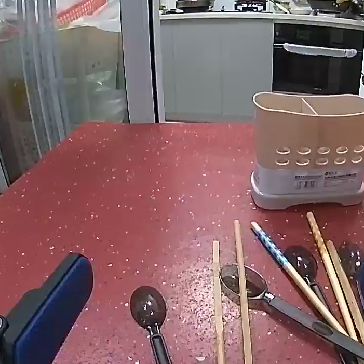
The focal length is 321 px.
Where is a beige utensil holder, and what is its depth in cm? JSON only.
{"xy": [312, 151], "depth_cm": 36.3}
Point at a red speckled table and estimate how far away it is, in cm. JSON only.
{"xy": [128, 182], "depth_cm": 46.5}
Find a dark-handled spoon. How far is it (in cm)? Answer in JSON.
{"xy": [164, 354], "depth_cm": 21.6}
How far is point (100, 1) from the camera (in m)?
0.70
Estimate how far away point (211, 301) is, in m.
0.27
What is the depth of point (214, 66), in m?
2.06
